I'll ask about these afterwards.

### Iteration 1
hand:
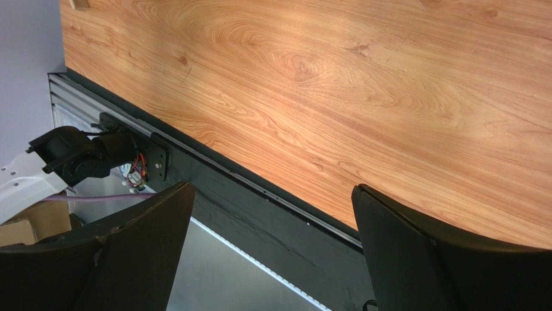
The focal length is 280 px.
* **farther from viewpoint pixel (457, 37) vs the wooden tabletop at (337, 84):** The wooden tabletop at (337, 84)
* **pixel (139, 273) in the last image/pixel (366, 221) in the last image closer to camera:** Pixel (139, 273) in the last image

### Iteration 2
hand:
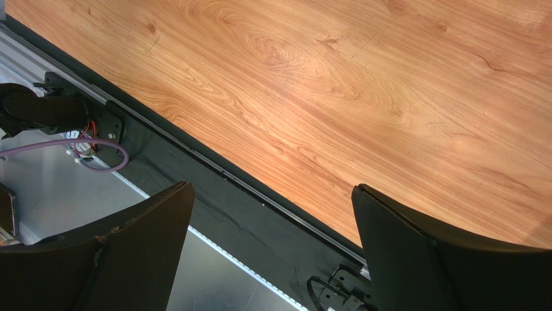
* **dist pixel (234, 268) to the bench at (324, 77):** 13.3in
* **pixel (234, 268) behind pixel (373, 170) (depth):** 5.1in
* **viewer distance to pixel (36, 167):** 24.8in

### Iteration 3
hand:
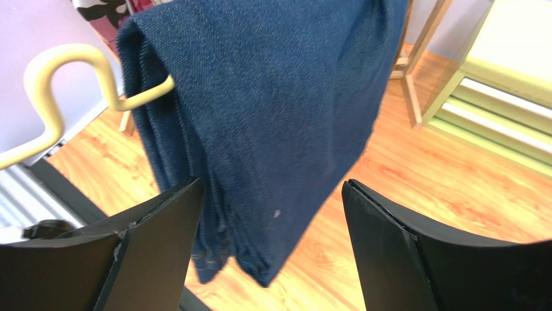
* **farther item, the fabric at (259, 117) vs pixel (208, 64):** The fabric at (259, 117)
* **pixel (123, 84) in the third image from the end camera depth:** 20.4in

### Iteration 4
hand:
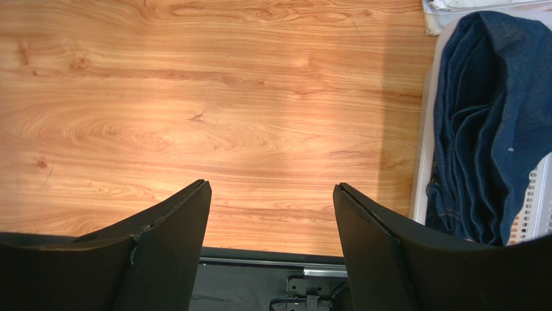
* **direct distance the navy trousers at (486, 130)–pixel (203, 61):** 14.2in
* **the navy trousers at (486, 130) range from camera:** 9.9in
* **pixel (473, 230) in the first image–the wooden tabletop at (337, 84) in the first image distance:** 8.3in
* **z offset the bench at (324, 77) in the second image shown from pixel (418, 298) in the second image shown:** 9.8in
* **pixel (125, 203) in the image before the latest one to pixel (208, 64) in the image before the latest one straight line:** 19.1in
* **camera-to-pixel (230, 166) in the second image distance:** 16.6in
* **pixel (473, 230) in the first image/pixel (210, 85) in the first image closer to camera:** Pixel (473, 230) in the first image
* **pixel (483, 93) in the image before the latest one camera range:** 17.3in
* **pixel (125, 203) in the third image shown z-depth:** 19.9in
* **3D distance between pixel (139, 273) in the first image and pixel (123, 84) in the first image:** 20.3in
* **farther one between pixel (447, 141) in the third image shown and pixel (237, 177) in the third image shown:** Pixel (447, 141) in the third image shown
